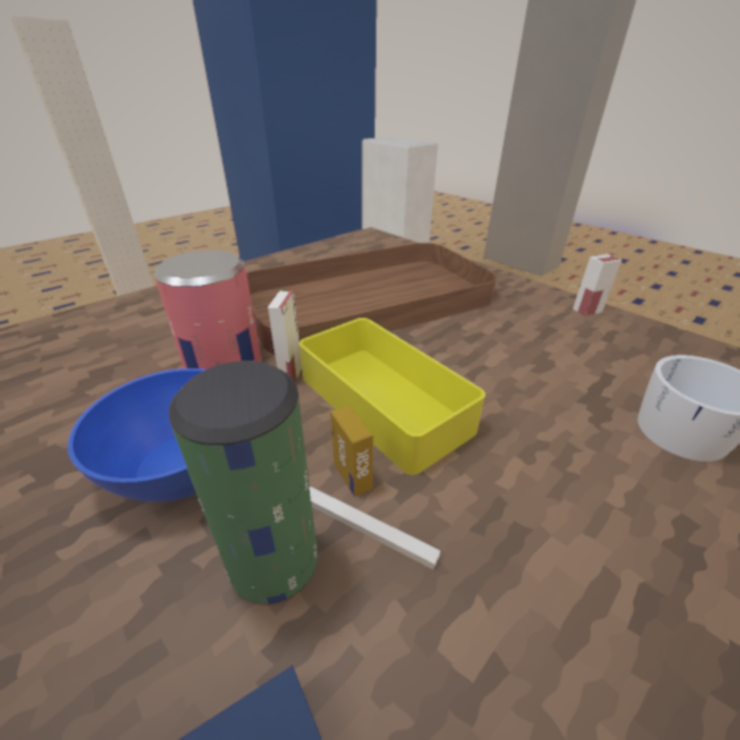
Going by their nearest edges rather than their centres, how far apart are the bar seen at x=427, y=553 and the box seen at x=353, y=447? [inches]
0.5
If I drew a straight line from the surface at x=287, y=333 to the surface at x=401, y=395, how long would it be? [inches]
4.6
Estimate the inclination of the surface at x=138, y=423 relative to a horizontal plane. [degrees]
60
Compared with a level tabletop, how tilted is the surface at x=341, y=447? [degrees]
90
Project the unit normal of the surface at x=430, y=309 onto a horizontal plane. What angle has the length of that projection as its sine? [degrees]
90
